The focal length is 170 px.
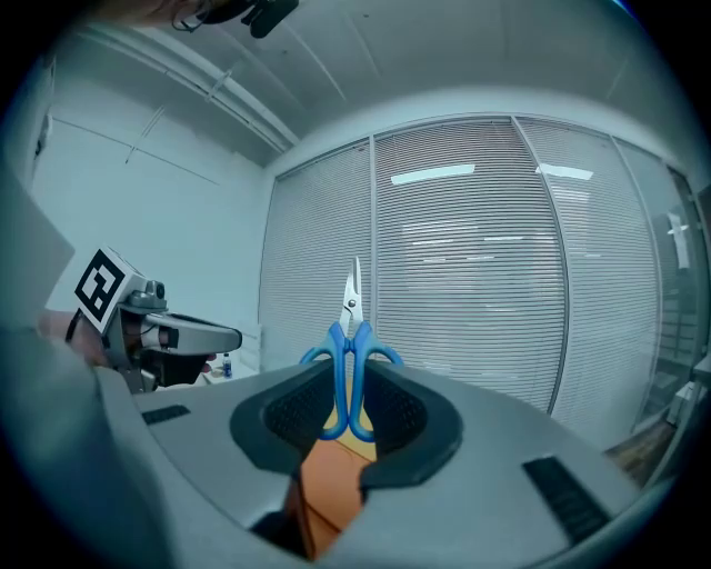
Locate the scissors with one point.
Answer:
(352,353)

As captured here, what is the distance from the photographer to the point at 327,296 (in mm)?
1140

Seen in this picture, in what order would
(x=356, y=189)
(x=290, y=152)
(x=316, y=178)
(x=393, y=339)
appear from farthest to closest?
(x=290, y=152), (x=316, y=178), (x=356, y=189), (x=393, y=339)

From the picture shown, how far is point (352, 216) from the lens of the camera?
44.27 inches

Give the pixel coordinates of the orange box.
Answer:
(320, 489)

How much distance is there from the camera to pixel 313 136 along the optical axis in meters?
1.438

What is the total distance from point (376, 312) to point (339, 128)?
1730 mm

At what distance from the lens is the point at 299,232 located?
132.6cm

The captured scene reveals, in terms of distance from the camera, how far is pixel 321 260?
119.3cm

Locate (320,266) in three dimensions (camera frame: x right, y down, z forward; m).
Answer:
(-0.246, -0.109, 1.193)

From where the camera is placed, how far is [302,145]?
1.486m

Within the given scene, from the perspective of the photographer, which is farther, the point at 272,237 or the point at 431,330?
the point at 272,237

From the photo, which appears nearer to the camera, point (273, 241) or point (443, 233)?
point (443, 233)

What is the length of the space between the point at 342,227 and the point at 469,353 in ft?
3.613

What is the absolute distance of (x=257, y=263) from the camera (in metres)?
1.499

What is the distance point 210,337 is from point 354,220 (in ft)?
3.600

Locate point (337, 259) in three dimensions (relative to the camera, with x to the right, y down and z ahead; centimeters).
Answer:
(-12.0, -14.9, 113.8)

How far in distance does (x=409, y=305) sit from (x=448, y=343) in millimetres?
296

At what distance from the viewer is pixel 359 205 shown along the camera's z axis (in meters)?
1.112
